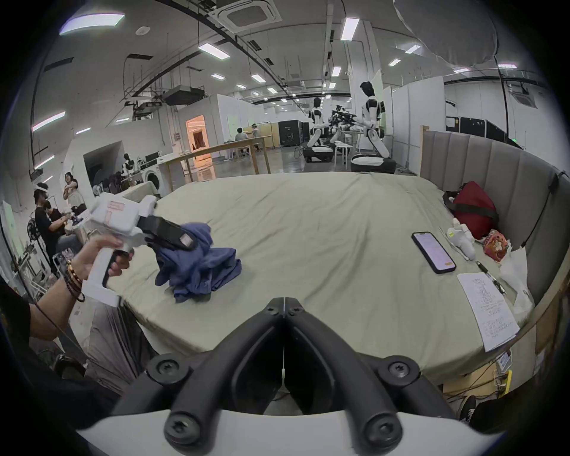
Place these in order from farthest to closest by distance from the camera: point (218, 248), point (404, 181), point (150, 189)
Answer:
point (150, 189)
point (404, 181)
point (218, 248)

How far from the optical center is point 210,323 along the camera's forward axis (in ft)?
0.855

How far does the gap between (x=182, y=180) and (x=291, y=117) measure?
6.502m

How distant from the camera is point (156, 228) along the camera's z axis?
260 mm

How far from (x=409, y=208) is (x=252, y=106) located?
345.30 inches

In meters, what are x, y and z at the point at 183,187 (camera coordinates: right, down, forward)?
(-0.919, -0.367, 1.323)

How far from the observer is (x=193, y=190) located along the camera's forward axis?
113.2 cm

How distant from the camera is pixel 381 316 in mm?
241

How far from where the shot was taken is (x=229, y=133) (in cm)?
649.5

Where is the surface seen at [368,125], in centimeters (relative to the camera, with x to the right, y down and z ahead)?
(115.6, -142.1, 187.1)

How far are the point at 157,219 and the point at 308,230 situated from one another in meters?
0.394

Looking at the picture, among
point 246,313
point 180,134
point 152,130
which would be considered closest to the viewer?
point 246,313

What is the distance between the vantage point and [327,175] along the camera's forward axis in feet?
3.363

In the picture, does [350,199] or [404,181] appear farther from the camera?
[404,181]

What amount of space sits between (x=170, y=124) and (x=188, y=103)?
1.285m

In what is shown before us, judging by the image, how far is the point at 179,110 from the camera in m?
5.662

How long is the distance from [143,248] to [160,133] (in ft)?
27.999

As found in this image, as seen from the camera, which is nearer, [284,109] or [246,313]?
[246,313]

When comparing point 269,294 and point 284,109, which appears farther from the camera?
point 284,109

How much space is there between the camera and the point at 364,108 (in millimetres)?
1889

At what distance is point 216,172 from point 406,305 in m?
5.329

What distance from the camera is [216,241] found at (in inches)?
19.48

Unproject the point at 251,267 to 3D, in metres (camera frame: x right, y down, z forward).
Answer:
(-0.081, 0.092, 0.389)
